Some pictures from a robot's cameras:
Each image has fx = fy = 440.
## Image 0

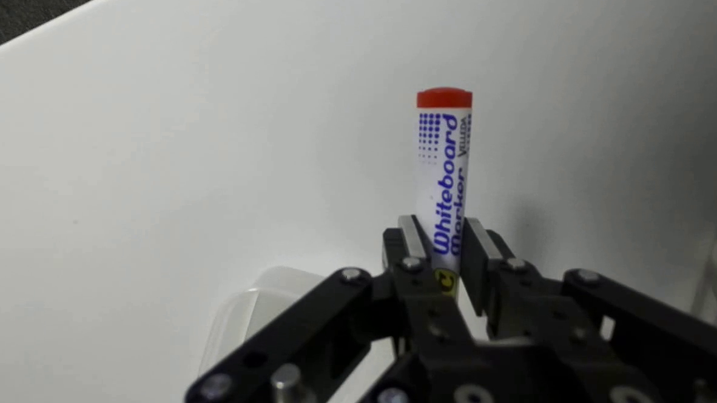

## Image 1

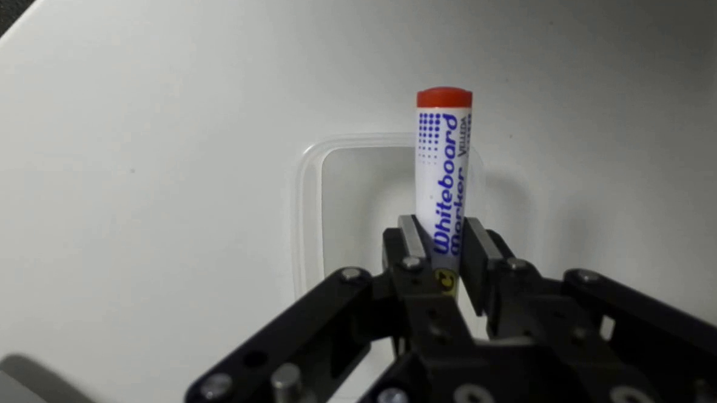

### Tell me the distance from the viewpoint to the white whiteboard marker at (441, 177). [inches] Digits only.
6.2

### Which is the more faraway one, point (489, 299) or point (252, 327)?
point (252, 327)

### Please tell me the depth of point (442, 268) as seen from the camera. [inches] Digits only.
6.5

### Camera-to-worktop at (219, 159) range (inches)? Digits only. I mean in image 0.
10.6

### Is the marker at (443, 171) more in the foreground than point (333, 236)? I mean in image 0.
yep

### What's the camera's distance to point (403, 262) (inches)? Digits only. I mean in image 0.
5.2

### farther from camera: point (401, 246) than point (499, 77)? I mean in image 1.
nope

